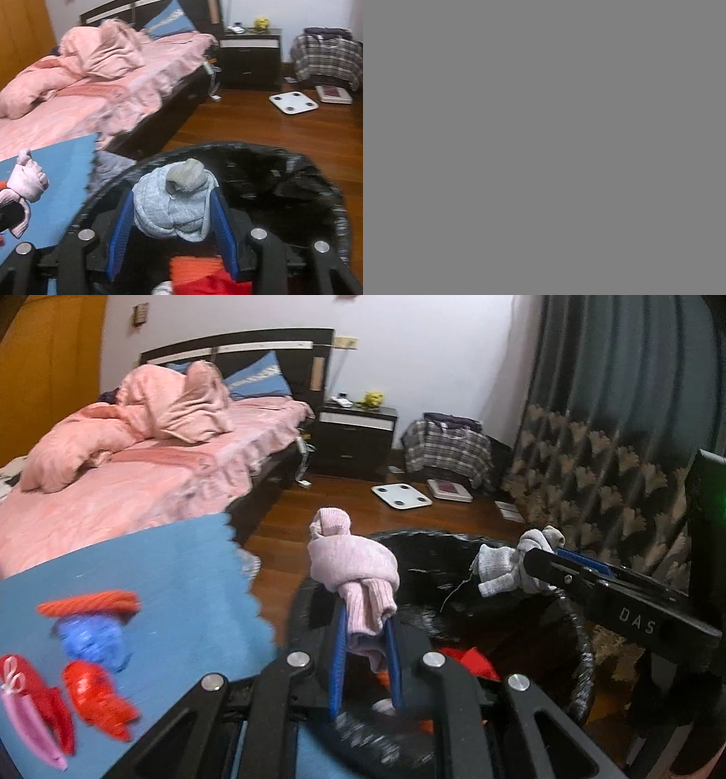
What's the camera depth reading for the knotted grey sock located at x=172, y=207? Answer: 11.0 cm
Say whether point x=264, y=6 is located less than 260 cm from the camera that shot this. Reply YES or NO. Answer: YES
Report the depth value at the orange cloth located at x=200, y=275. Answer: 28.9 cm
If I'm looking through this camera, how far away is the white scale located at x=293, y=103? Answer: 139.4 cm
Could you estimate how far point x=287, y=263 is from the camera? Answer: 6.6 cm
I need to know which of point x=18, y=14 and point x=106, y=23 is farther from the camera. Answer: point x=18, y=14
